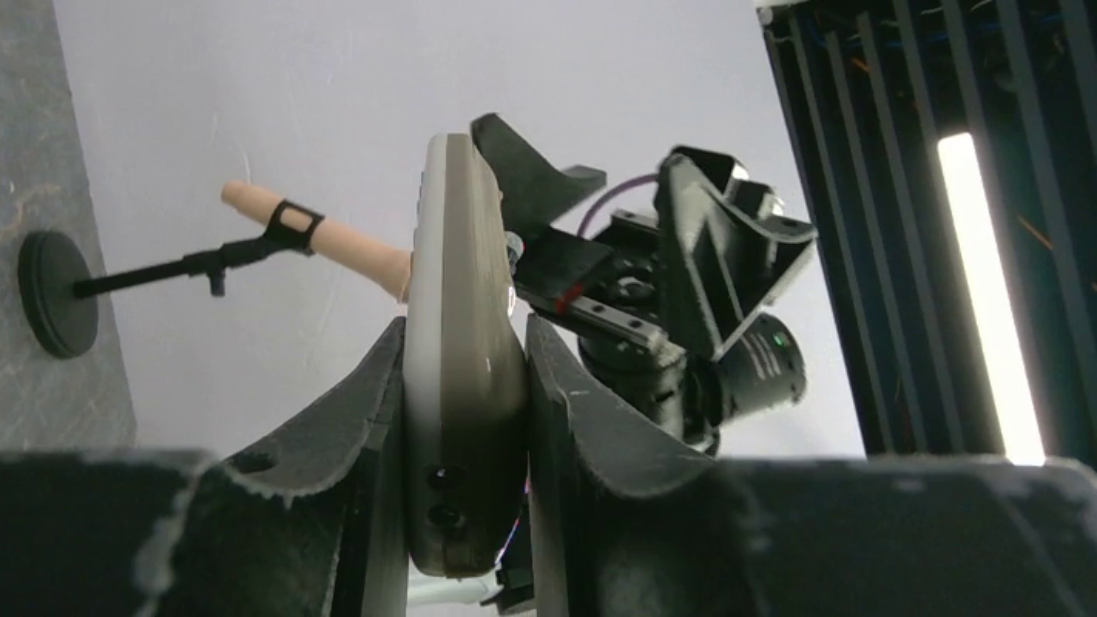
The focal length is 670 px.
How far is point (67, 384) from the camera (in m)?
0.577
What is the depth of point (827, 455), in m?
0.947
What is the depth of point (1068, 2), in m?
1.580
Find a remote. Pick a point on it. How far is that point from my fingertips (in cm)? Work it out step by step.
Where the fingertips would meet: pixel (471, 335), depth ≈ 14.9 cm
Remote: pixel (462, 278), depth ≈ 12.8 cm
Ahead = object depth − fingertip depth = 12.8 − 14.9 = -2.1 cm
Right of the fingertips ≈ -0.1 cm
Down from the fingertips ≈ -1.4 cm
Distance = √(ahead² + right² + down²) = √((-2.1)² + (-0.1)² + (-1.4)²) = 2.5 cm
